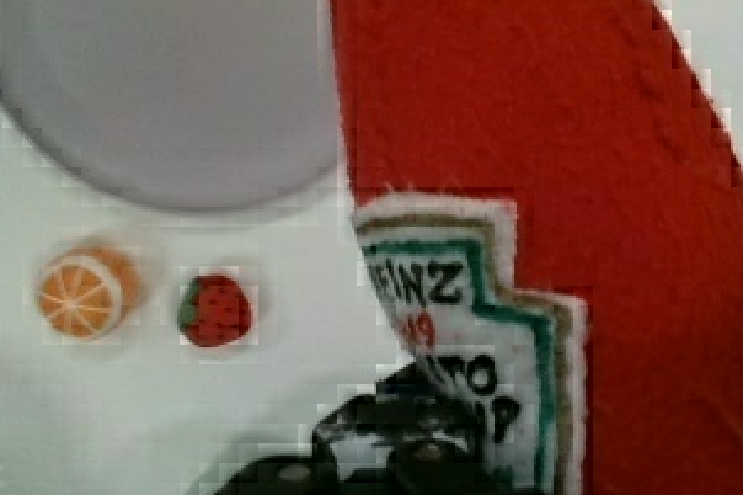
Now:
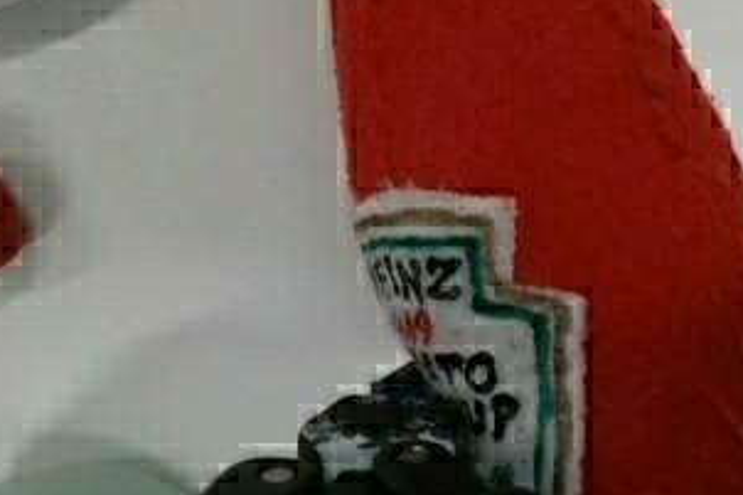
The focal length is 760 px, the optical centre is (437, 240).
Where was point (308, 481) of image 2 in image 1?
on the gripper
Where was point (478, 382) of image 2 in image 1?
moved
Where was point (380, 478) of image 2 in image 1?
on the gripper
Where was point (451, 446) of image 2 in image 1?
on the gripper
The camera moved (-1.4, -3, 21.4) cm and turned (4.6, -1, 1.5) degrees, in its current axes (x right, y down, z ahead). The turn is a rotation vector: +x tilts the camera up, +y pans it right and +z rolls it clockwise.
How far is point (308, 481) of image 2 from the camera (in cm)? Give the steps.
In image 1: it moves with the camera, so can't triangulate
Depth ≈ 10.0 cm
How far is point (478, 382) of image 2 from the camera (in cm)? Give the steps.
In image 1: it moved, so can't triangulate
Depth ≈ 12.7 cm
